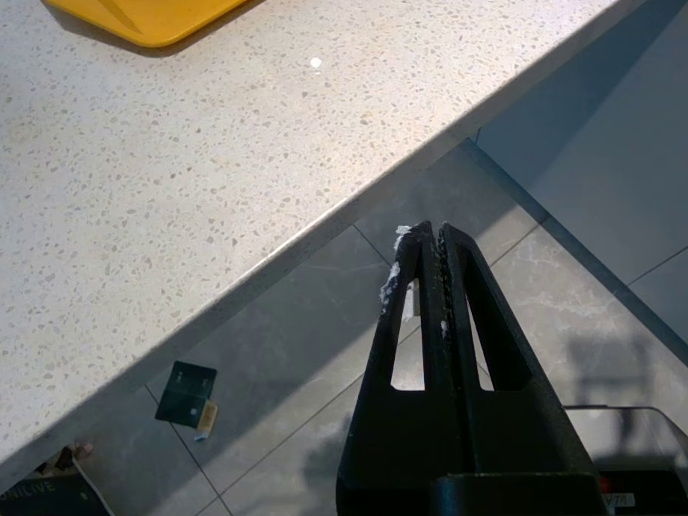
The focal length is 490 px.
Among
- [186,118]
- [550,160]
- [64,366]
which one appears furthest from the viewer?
[550,160]

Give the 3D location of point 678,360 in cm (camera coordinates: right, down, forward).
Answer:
(76.0, 23.4, 103.7)

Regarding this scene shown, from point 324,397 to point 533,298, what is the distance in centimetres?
53.3

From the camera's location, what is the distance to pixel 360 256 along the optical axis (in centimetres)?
118.6

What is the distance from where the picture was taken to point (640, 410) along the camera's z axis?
2.561ft

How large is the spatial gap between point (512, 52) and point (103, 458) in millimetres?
1116

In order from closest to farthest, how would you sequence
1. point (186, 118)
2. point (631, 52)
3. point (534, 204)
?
1. point (186, 118)
2. point (631, 52)
3. point (534, 204)

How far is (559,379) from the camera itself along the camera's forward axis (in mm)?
1042

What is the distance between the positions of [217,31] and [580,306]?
1.019 meters

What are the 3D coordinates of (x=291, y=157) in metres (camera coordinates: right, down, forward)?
(-0.033, -0.066, 0.323)

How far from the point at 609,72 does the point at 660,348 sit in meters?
0.681

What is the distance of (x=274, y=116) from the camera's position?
33.5 centimetres

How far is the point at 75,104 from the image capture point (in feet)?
1.147

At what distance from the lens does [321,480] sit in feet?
3.336

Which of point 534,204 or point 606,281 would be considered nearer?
point 606,281

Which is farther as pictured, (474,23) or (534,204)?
(534,204)

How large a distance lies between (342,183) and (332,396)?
32.99 inches

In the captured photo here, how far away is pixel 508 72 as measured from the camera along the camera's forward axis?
335mm

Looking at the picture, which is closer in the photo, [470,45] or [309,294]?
[470,45]

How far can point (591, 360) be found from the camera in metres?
1.053

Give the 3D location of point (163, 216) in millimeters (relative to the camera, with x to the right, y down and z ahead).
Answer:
(-111, -26, 315)

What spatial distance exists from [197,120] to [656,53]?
61.7 cm

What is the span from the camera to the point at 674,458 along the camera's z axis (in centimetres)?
73.9
